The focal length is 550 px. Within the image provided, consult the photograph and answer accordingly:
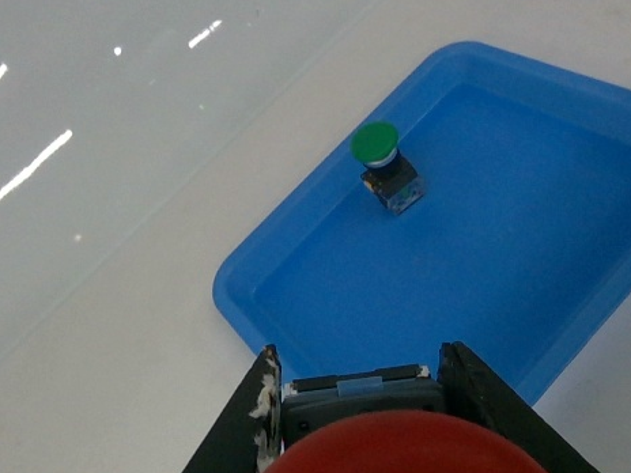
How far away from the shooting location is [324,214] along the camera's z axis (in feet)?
1.584

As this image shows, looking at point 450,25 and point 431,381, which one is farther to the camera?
point 450,25

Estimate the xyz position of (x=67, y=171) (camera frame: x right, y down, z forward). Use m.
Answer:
(-0.254, -0.066, 0.563)

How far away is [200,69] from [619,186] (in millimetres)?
420

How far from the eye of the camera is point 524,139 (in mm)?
439

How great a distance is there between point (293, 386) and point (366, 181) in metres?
0.346

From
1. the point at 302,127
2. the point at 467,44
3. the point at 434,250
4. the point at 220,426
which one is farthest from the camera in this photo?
the point at 302,127

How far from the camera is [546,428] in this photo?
7.6cm

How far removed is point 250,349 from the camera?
16.00 inches

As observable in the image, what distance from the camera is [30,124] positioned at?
53.8cm

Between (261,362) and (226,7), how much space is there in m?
0.567

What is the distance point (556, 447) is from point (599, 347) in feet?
0.978

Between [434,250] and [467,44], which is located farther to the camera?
[467,44]

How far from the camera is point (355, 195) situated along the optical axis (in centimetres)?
48.3

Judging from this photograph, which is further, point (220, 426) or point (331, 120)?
point (331, 120)

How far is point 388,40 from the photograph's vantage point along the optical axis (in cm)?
59.0

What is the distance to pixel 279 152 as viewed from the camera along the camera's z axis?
1.860ft

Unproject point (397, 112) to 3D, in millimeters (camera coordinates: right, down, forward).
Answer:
(72, -110, 486)

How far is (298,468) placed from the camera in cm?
6.2

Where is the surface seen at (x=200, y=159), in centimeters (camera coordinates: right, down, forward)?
(-12.8, -8.6, 61.5)

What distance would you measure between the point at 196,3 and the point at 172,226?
234 mm

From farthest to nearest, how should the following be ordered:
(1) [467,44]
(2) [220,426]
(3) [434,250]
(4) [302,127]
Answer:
1. (4) [302,127]
2. (1) [467,44]
3. (3) [434,250]
4. (2) [220,426]
